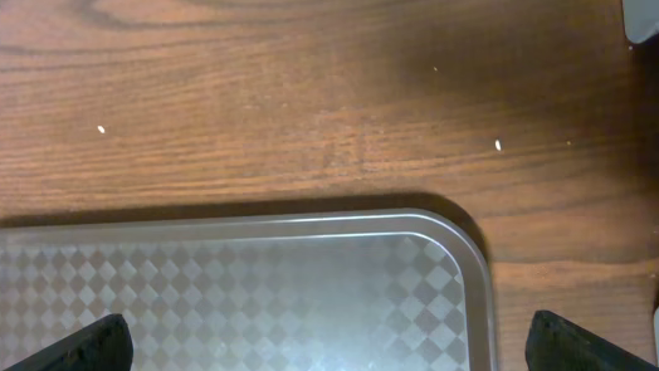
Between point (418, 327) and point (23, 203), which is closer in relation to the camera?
point (418, 327)

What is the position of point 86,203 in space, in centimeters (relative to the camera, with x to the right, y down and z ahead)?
(-19.2, 1.4, 31.4)

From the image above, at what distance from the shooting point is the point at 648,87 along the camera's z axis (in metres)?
0.247

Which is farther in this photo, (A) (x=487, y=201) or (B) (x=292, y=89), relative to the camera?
(B) (x=292, y=89)

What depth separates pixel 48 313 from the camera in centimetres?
30.9

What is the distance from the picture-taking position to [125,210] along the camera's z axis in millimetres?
307

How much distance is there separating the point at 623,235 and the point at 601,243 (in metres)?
0.012

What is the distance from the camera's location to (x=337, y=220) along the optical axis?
269 mm

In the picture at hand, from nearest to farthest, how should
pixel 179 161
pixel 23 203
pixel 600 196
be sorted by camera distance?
pixel 600 196
pixel 179 161
pixel 23 203

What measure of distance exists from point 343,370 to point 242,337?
0.239ft

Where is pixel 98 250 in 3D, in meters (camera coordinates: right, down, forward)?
(-0.177, 0.050, 0.306)

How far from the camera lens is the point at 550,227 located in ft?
0.812

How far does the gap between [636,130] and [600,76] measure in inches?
1.52

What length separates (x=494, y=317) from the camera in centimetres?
24.5

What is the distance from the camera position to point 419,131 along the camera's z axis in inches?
10.62

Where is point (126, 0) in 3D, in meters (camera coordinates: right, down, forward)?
(-0.165, -0.150, 0.329)

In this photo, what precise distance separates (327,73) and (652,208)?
0.214 metres

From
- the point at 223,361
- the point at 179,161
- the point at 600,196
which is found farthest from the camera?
the point at 179,161

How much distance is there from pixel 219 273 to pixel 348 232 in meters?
0.097

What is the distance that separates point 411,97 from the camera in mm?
273

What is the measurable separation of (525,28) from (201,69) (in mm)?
225

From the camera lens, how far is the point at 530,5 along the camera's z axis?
266mm
